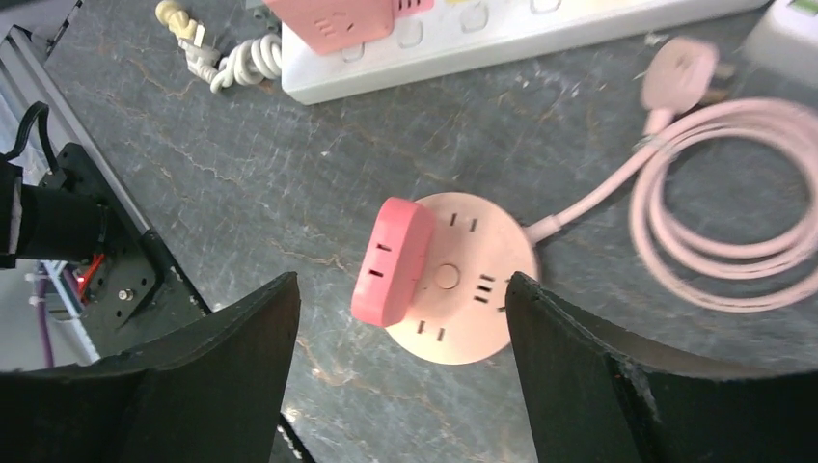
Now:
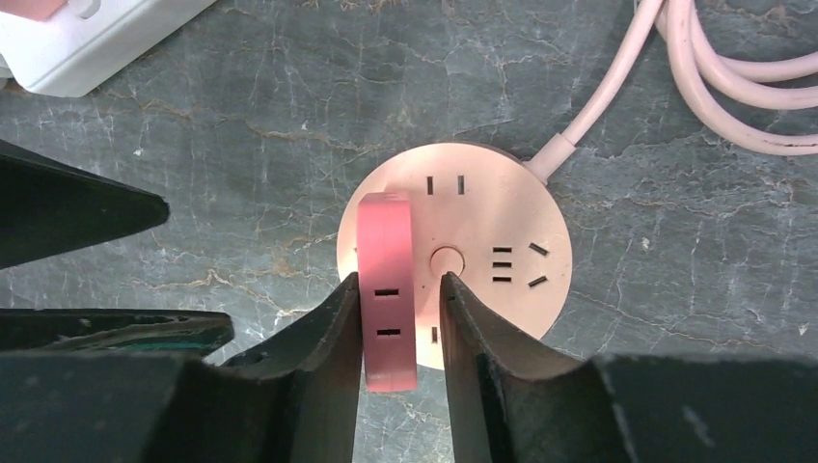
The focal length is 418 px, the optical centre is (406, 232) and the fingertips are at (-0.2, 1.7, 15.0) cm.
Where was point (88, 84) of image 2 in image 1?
[316, 99]
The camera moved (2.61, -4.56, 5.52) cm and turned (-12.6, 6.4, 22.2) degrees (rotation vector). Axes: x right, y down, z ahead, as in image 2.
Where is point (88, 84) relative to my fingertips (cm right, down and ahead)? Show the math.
Match in image 1: (316, 99)
Lens distortion: small
Without the rotation = (316, 99) rotated by (12.6, -6.4, -22.2) degrees = (187, 45)
Disparity in x = 187 - 88 = 99 px
Pixels from centre = 187 - 406 = -219 px
Depth = (focal length · move right - pixels from centre · move ahead) / disparity = (418 · 2.61 - (-219) · 5.52) / 99 = (1090.98 - (-1208.88)) / 99 = 2299.86 / 99 = 23.2 cm
Right of the camera ≈ -17.9 cm
Down from the camera ≈ -8.3 cm
Offset = (right, down, depth) - fingertips = (-17.9, -8.3, 23.2) - (-0.2, 1.7, 15.0) = (-17.7, -10.0, 8.2) cm
Between the fingers? no
